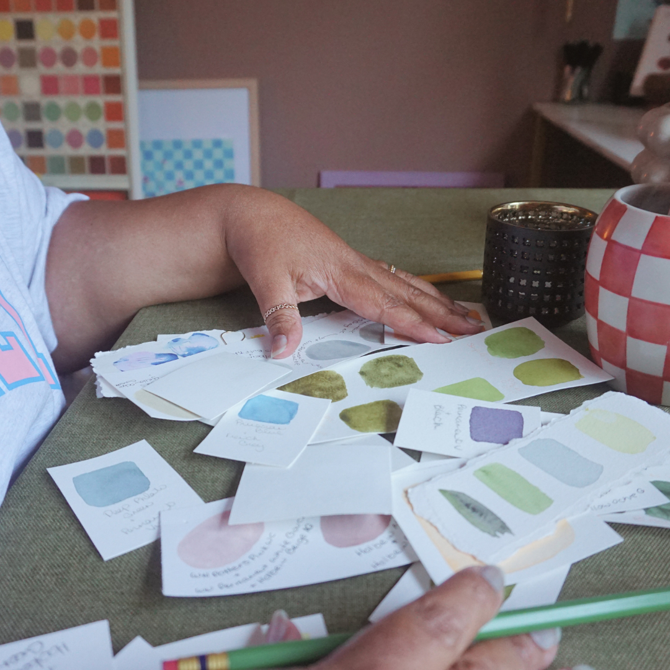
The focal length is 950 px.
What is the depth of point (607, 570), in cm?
42.1
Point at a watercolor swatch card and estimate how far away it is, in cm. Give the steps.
Location: (444, 374)
Edges: (283, 390), (597, 366)
Size in pixels = sqrt((597 - 283)**2 + (390 - 366)**2) = 315 px
Physical size ~ 17.7 cm
Distance = focal length * physical size / size in pixels = 950 * 17.7 / 315 = 53.4 cm
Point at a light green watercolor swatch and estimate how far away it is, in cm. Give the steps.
Location: (616, 430)
Edges: (580, 419), (651, 443)
Size in pixels = sqrt((651 - 580)**2 + (443 - 419)**2) = 75 px
Physical size ~ 3.8 cm
Distance = focal length * physical size / size in pixels = 950 * 3.8 / 75 = 48.1 cm
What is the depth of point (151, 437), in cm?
49.1
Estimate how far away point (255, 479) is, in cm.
45.5
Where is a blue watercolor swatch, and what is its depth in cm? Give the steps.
Location: (561, 462)
Edges: (521, 446), (597, 478)
Size in pixels = sqrt((597 - 521)**2 + (478 - 446)**2) = 82 px
Physical size ~ 4.0 cm
Distance = focal length * physical size / size in pixels = 950 * 4.0 / 82 = 46.3 cm
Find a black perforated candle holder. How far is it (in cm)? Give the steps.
Location: (536, 261)
Edges: (528, 315), (544, 202)
Size in pixels = sqrt((544 - 528)**2 + (315 - 202)**2) = 114 px
Physical size ~ 7.1 cm
Distance = focal length * physical size / size in pixels = 950 * 7.1 / 114 = 59.2 cm
